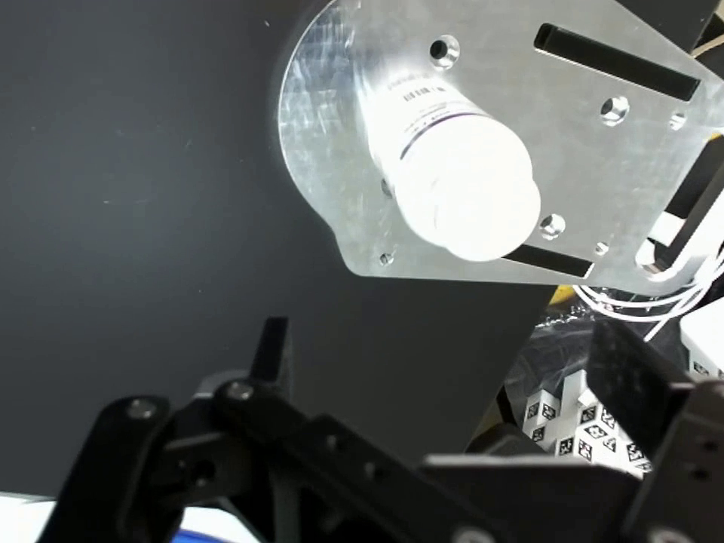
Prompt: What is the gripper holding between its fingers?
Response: The gripper isn't holding anything.

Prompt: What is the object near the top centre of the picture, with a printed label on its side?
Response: A white bottle

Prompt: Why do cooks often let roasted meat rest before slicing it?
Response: Resting helps the meat hold on to its juices when it is cut.

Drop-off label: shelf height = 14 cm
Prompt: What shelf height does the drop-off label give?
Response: The label gives a shelf height of 14 cm.

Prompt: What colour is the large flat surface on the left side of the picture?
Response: Dark grey

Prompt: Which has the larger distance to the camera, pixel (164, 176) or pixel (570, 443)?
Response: pixel (570, 443)

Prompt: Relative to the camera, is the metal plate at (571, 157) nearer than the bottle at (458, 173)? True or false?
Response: False.

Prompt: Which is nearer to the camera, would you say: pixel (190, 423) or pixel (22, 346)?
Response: pixel (190, 423)

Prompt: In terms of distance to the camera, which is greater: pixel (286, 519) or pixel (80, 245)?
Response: pixel (80, 245)

